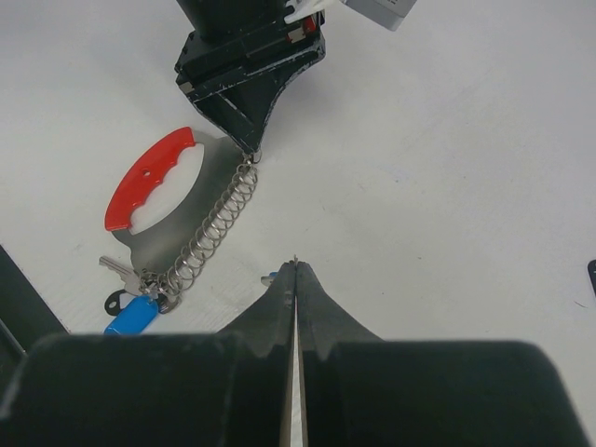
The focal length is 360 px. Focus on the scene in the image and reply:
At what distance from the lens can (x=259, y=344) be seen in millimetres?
71

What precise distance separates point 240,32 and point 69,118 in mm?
210

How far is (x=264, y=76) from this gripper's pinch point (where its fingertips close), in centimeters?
15.6

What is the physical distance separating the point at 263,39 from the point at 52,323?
0.261 m

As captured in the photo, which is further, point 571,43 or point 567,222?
point 571,43

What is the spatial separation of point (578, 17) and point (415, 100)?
0.882 ft

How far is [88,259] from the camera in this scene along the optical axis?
0.297 m

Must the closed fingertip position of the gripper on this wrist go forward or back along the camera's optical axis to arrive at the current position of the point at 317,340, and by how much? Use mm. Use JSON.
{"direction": "back", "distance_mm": 76}

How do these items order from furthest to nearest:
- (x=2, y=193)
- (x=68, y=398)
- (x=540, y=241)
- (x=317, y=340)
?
(x=540, y=241), (x=2, y=193), (x=317, y=340), (x=68, y=398)

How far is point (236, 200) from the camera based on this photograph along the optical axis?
1.071ft

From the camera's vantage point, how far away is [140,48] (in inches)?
14.32

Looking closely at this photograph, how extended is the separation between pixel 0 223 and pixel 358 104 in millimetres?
341

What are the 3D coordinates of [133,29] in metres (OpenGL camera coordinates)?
(-0.170, 0.205, -0.370)

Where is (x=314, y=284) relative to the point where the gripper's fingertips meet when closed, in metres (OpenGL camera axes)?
(0.006, -0.001, 0.032)

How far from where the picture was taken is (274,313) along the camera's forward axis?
0.302 ft

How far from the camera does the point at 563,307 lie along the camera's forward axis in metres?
0.334

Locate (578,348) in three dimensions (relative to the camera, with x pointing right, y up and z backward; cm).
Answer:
(25.2, -10.8, -32.4)

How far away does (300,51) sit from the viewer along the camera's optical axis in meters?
0.221

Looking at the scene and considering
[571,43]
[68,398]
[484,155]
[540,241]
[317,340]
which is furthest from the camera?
[571,43]

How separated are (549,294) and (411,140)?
19.7 centimetres

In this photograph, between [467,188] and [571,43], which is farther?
[571,43]

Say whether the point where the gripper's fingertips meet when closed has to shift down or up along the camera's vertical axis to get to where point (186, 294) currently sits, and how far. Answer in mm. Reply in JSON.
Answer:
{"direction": "down", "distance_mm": 37}

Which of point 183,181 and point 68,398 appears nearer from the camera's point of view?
point 68,398

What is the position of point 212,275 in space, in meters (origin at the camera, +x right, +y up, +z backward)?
(-0.072, -0.039, -0.306)

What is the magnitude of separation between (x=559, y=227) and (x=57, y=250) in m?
0.464

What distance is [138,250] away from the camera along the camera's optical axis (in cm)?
30.3

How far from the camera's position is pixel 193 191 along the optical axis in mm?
324
